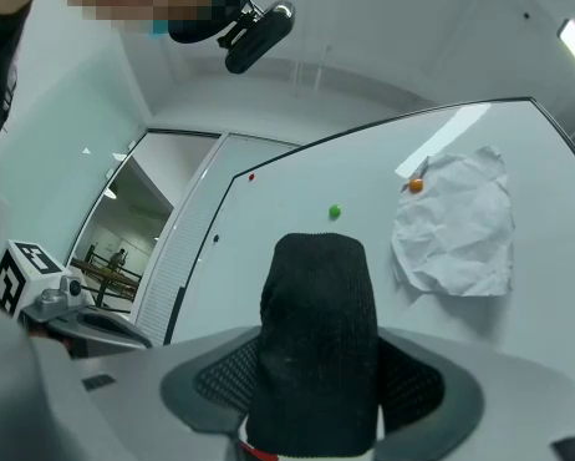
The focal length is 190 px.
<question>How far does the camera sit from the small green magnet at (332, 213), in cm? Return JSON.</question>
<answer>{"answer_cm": 41.6}</answer>
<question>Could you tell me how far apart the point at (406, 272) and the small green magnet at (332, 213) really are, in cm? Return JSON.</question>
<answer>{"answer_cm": 21.0}</answer>
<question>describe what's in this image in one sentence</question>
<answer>A tilted, low wrist-camera view of a whiteboard with a crumpled sheet of paper and a few round magnets on it, with a dark fabric-covered object in front between the gripper's jaws.</answer>
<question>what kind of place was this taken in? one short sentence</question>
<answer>It's an indoor room that looks like an office or lab, with white walls and a doorway to another area.</answer>
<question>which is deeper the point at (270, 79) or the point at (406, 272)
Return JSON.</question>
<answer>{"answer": "point at (270, 79)"}</answer>
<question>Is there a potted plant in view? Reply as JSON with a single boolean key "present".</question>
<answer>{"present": false}</answer>
